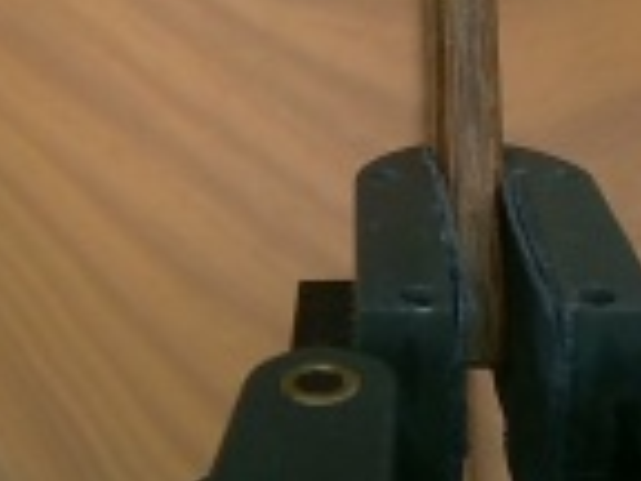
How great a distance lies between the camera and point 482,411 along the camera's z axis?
6.20 inches

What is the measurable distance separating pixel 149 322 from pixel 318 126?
0.146 ft

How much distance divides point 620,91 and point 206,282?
0.080 m

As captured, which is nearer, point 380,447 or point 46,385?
point 380,447

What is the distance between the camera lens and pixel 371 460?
0.214ft

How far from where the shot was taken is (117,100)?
0.176m

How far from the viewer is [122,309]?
16.9 cm

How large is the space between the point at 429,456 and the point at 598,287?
20mm

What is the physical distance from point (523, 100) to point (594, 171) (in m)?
0.018

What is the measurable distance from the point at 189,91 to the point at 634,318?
0.113 metres

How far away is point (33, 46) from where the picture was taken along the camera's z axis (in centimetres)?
18.0

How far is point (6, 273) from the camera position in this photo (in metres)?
0.172

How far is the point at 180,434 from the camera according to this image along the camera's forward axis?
0.164 metres

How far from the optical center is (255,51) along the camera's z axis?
0.574 ft

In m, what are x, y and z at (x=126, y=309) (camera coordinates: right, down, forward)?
(-0.033, 0.011, 0.168)

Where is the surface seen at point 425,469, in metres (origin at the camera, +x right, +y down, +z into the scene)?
(0.009, 0.019, 0.081)

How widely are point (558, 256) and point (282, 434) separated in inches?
1.30

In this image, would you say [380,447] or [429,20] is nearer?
[380,447]

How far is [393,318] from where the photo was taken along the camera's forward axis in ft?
0.264

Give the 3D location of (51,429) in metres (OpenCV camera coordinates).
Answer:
(-0.044, 0.031, 0.166)
